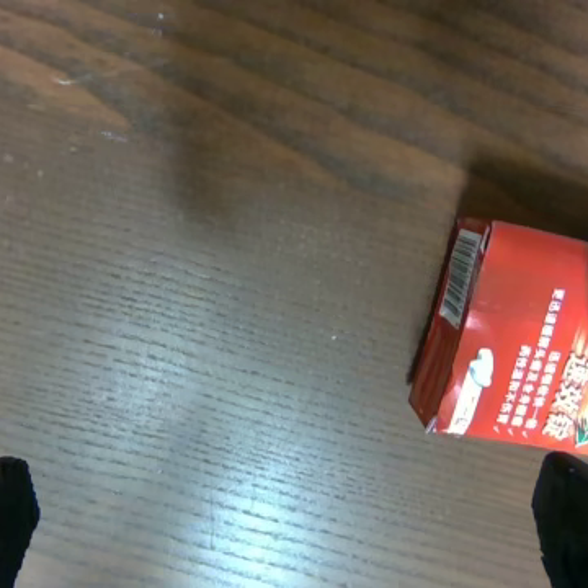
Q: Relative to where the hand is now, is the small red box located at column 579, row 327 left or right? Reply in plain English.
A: In this image, the small red box located at column 579, row 327 sits on the gripper's right.
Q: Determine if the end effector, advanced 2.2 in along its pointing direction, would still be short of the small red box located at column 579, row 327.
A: yes
